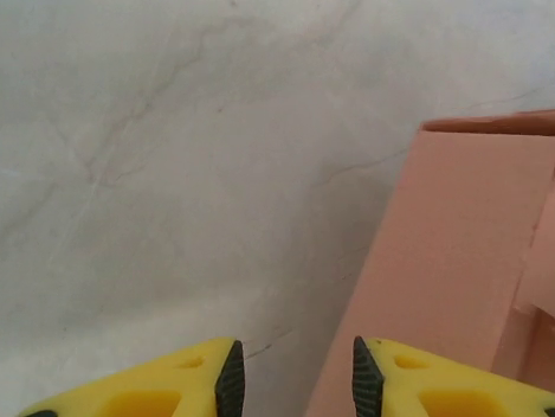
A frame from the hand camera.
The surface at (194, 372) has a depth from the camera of 7.6 centimetres.
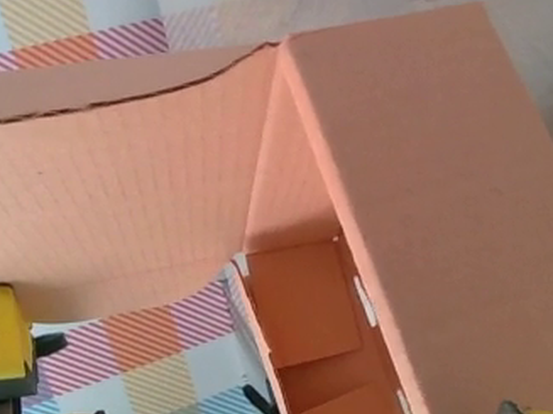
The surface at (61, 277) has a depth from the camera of 22.3 centimetres.
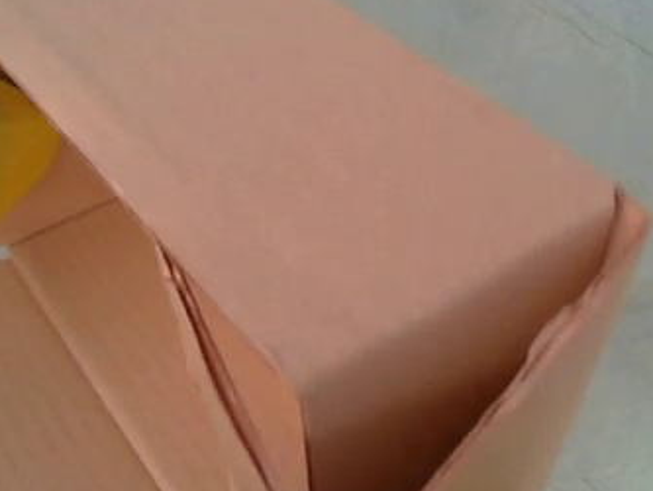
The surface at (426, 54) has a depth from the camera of 25.7 centimetres.
